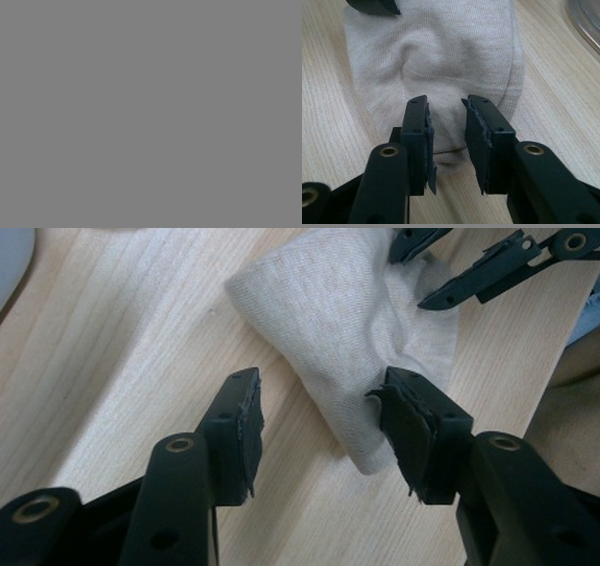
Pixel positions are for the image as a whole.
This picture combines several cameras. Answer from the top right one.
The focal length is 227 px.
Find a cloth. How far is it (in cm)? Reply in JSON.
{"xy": [436, 52], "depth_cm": 10.1}
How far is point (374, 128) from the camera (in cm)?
12.2
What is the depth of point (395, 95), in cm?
10.2
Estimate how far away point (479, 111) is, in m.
0.08
